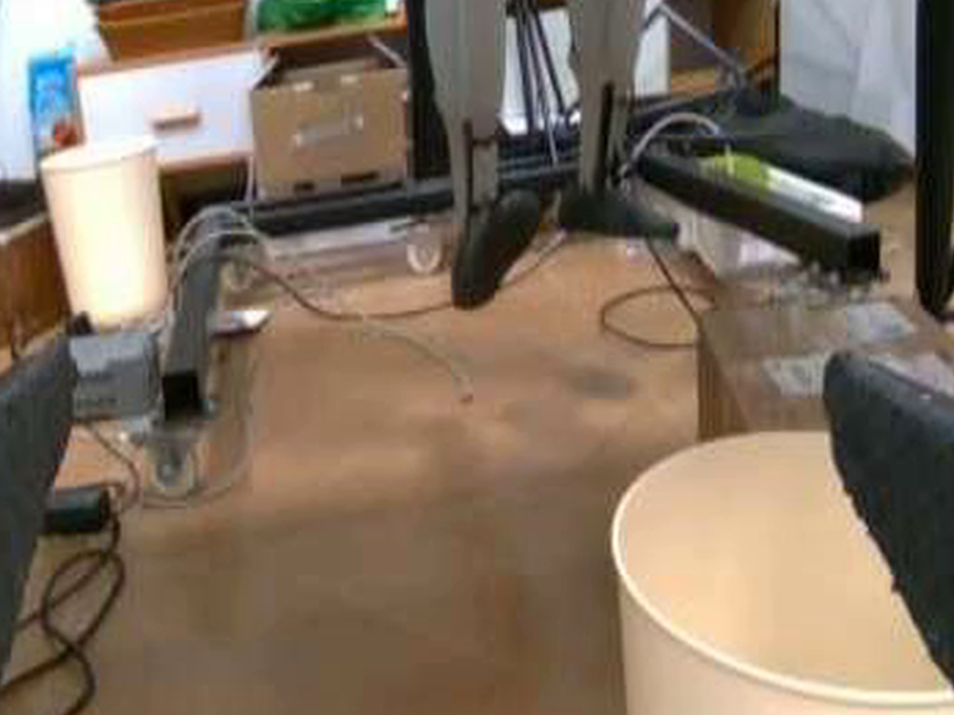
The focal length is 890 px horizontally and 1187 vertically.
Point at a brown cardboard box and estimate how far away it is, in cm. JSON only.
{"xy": [328, 122], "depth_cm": 206.2}
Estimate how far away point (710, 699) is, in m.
0.429
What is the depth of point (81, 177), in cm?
175.6
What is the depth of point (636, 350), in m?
1.445
